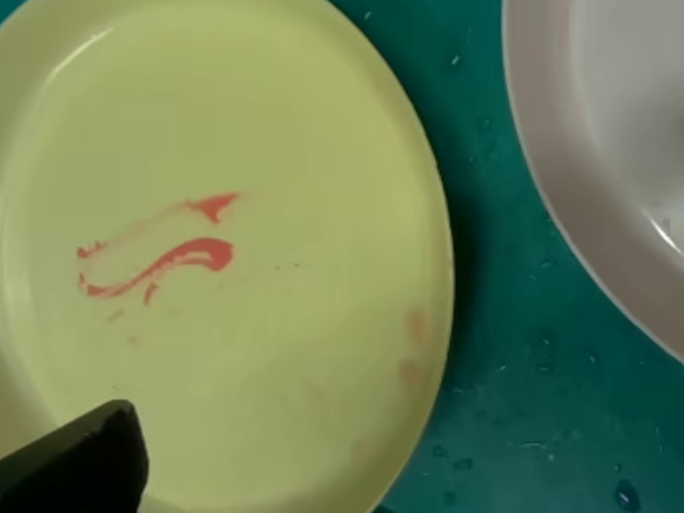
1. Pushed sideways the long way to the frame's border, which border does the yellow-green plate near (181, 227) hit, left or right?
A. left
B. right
B
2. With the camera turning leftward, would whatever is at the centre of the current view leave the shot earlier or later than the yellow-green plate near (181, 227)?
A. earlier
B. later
A
